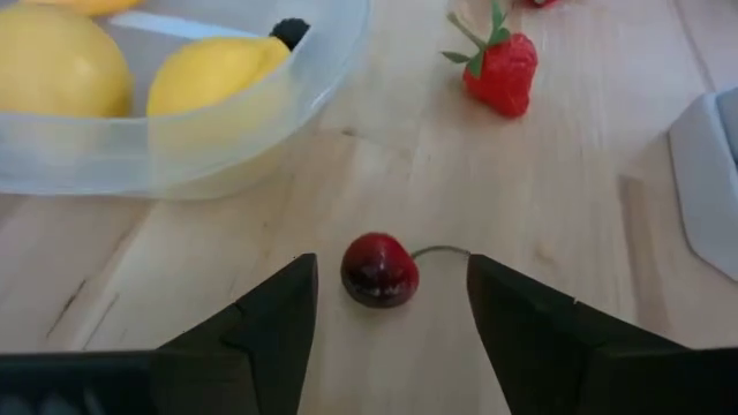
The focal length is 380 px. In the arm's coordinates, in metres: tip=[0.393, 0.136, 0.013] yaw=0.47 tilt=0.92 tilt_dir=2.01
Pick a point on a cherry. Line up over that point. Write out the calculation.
Cherry: at (378, 269)
Spot straight below the gripper: (401, 281)
Offset right in the picture ≈ -0.007 m
Offset up in the picture ≈ 0.004 m
Picture right, in the arm's axes = (cos(yaw), sin(yaw)) = (cos(0.47), sin(0.47)) = (0.892, 0.453)
Picture up, in the arm's axes = (-sin(yaw), cos(yaw)) = (-0.453, 0.892)
Move = offset right * picture right + offset up * picture up = -0.007 * (0.892, 0.453) + 0.004 * (-0.453, 0.892) = (-0.008, 0.000) m
Goal = tip + move = (0.393, 0.136) + (-0.008, 0.000) = (0.385, 0.136) m
Length of the move = sqrt((-0.008)^2 + 0.000^2) = 0.008 m
Lined up already (within 0.02 m)? 0.008 < 0.02, so yes
